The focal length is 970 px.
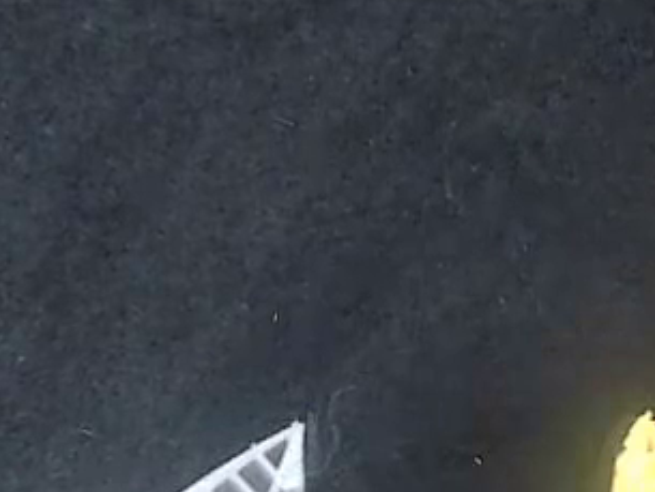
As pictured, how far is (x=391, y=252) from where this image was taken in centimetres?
17.8

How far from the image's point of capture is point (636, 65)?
0.185 m

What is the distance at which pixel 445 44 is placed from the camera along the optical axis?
18.4 centimetres

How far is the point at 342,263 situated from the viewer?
0.583ft

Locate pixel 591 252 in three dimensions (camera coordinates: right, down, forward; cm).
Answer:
(4.9, 0.1, 17.9)

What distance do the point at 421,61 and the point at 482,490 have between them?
3.15 inches

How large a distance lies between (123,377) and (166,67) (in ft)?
0.184

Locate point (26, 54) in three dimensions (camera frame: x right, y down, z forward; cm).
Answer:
(-5.3, -3.4, 18.3)

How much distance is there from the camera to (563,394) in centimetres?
17.5

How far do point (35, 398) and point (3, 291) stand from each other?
20mm

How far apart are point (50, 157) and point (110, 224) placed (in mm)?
16

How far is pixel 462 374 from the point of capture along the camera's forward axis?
175 millimetres

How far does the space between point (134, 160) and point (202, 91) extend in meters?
0.018

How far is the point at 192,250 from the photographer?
0.583 ft

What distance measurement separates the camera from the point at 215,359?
0.175 metres

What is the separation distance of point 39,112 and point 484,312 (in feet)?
0.286

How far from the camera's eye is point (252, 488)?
11.1 centimetres

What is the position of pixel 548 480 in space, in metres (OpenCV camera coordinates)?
(0.040, 0.043, 0.173)
